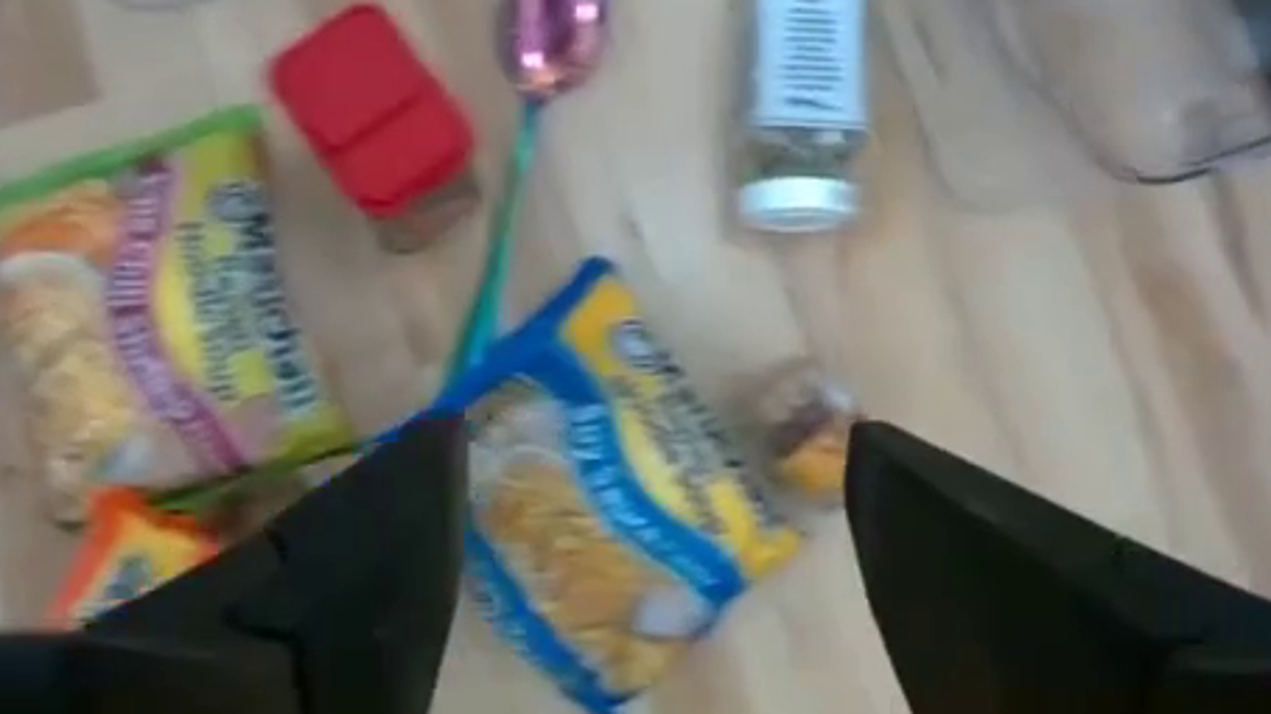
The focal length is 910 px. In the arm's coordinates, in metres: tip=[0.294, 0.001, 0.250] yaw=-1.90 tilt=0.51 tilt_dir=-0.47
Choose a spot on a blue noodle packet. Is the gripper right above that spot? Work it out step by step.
Blue noodle packet: at (606, 505)
Where the gripper would land: (564, 441)
Offset right in the image ~ 0.015 m
Offset up in the image ~ -0.022 m
Image right, in the arm's axes = (cos(yaw), sin(yaw)) = (cos(-1.90), sin(-1.90)) = (-0.323, -0.946)
Image up, in the arm's axes = (-sin(yaw), cos(yaw)) = (0.946, -0.323)
Move = offset right * image right + offset up * image up = 0.015 * (-0.323, -0.946) + (-0.022) * (0.946, -0.323) = (-0.026, -0.007) m
Goal = tip + move = (0.294, 0.001) + (-0.026, -0.007) = (0.268, -0.006) m
Length of the move = sqrt((-0.026)**2 + (-0.007)**2) = 0.027 m
Lined up (within 0.02 m)? 0.027 >= 0.02, so no
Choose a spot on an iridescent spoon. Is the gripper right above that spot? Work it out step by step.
Iridescent spoon: at (527, 85)
Where the gripper would land: (564, 441)
Offset right in the image ~ -0.013 m
Offset up in the image ~ 0.146 m
Image right, in the arm's axes = (cos(yaw), sin(yaw)) = (cos(-1.90), sin(-1.90)) = (-0.323, -0.946)
Image up, in the arm's axes = (-sin(yaw), cos(yaw)) = (0.946, -0.323)
Move = offset right * image right + offset up * image up = -0.013 * (-0.323, -0.946) + 0.146 * (0.946, -0.323) = (0.142, -0.035) m
Goal = tip + move = (0.294, 0.001) + (0.142, -0.035) = (0.436, -0.034) m
Length of the move = sqrt(0.142**2 + (-0.035)**2) = 0.146 m
Lined up (within 0.02 m)? 0.146 >= 0.02, so no
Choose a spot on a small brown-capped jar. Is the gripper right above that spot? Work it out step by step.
Small brown-capped jar: at (807, 435)
Where the gripper would land: (564, 441)
Offset right in the image ~ 0.092 m
Offset up in the image ~ 0.002 m
Image right, in the arm's axes = (cos(yaw), sin(yaw)) = (cos(-1.90), sin(-1.90)) = (-0.323, -0.946)
Image up, in the arm's axes = (-sin(yaw), cos(yaw)) = (0.946, -0.323)
Move = offset right * image right + offset up * image up = 0.092 * (-0.323, -0.946) + 0.002 * (0.946, -0.323) = (-0.028, -0.088) m
Goal = tip + move = (0.294, 0.001) + (-0.028, -0.088) = (0.266, -0.087) m
Length of the move = sqrt((-0.028)**2 + (-0.088)**2) = 0.092 m
Lined up (within 0.02 m)? 0.092 >= 0.02, so no
